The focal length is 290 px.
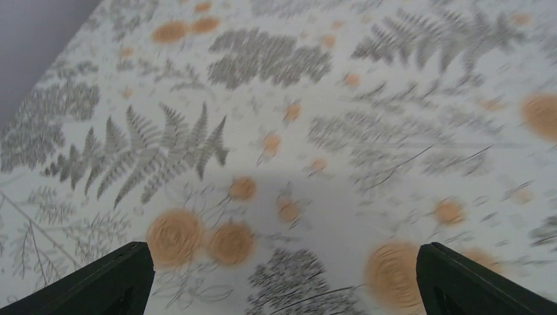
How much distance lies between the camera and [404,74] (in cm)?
24.8

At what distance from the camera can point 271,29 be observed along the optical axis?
30.1 centimetres

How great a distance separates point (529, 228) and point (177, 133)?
0.836 ft

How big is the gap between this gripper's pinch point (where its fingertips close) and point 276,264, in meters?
0.086

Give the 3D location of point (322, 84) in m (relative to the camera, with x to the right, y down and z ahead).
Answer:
(0.037, -0.064, 0.251)

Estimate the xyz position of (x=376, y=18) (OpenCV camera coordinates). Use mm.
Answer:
(101, -144, 293)

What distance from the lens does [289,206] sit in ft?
0.637

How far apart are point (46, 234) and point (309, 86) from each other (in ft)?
0.762

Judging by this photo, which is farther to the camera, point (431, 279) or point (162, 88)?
point (162, 88)

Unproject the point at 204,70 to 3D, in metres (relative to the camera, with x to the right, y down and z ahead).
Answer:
(-0.073, -0.084, 0.277)

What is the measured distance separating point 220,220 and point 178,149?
7.4 centimetres

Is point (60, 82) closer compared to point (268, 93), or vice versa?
point (268, 93)

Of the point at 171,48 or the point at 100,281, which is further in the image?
the point at 171,48

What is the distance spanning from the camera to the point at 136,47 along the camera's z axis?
310 millimetres

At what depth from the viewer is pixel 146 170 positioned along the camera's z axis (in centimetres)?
22.2

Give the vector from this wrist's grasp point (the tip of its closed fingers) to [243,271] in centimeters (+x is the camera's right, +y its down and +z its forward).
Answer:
(-2.4, 3.6, 8.0)

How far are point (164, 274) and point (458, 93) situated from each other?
0.258 m

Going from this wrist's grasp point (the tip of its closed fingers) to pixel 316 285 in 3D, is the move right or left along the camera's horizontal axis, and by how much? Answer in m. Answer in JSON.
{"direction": "right", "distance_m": 0.020}

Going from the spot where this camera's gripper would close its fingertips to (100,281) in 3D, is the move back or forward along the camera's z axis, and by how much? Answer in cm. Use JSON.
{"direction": "back", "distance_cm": 2.5}

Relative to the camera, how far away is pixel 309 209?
0.192 m

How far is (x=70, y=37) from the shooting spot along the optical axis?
35.0 cm

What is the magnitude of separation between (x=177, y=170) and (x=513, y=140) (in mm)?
250

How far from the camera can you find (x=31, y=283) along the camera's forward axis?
18.4 cm

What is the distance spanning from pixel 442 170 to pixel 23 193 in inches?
12.50

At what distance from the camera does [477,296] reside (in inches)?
2.57

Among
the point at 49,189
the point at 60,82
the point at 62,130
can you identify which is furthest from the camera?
the point at 60,82

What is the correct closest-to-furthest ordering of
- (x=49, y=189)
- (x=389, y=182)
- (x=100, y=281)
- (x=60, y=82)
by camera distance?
(x=100, y=281)
(x=389, y=182)
(x=49, y=189)
(x=60, y=82)
